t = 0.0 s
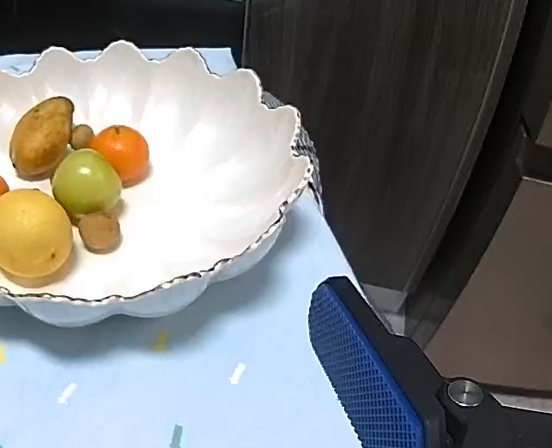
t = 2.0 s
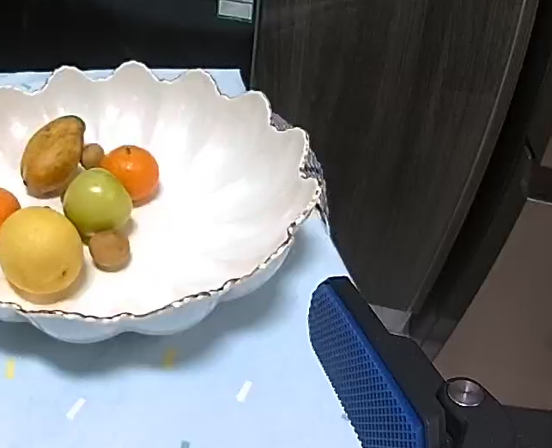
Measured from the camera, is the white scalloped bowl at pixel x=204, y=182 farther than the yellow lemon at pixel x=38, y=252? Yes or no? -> Yes.
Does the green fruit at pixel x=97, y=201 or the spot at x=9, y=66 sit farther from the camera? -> The spot at x=9, y=66.
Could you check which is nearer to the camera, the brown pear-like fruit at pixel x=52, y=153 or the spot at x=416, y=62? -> The brown pear-like fruit at pixel x=52, y=153.
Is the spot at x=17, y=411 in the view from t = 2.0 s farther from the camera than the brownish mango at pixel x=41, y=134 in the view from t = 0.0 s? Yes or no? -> No.
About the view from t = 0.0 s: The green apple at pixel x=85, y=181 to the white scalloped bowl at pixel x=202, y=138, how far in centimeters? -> ~12.1 centimeters.
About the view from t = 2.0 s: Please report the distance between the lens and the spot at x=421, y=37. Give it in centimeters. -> ~58.5 centimeters.
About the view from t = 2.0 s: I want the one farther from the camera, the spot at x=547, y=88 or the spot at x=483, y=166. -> The spot at x=483, y=166.
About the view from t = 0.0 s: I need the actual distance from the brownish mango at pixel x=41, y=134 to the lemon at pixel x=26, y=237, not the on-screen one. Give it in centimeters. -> ~12.0 centimeters.
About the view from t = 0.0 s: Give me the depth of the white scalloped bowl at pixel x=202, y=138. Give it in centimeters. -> ~42.5 centimeters.
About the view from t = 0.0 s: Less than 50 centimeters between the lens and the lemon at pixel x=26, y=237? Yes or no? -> Yes.
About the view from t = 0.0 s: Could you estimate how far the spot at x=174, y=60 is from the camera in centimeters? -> ~43.4 centimeters.
